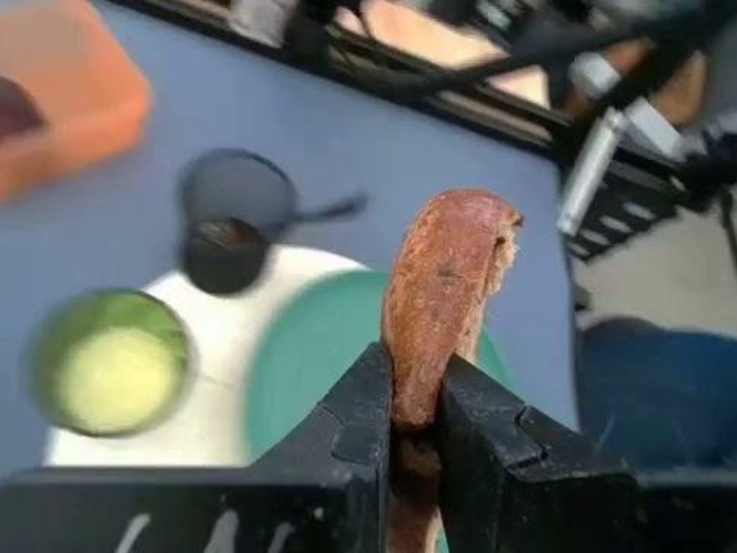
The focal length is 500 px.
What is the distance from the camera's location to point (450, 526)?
79mm

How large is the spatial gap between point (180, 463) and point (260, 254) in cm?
17.8

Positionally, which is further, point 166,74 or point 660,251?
point 660,251

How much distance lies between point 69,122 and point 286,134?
208 mm

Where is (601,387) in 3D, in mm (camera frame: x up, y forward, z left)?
(-123, 548, -255)

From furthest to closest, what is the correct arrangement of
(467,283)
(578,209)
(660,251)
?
(660,251) → (578,209) → (467,283)

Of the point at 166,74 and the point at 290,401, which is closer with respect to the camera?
the point at 290,401

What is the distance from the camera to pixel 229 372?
0.42 metres

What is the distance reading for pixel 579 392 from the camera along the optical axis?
0.54 meters

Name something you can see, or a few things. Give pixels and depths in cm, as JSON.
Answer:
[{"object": "brown bagel", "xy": [446, 284], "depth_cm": 10.4}]

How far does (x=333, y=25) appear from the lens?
0.56 m

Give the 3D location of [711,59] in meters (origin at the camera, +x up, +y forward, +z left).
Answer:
(0.443, 1.025, -0.700)

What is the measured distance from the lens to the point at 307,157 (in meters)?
0.53

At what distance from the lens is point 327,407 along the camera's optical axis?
0.07m

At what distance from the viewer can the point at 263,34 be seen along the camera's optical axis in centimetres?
53.8

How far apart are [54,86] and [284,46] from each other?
0.24 meters

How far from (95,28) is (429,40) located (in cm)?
39.4

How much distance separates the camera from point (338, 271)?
1.467ft
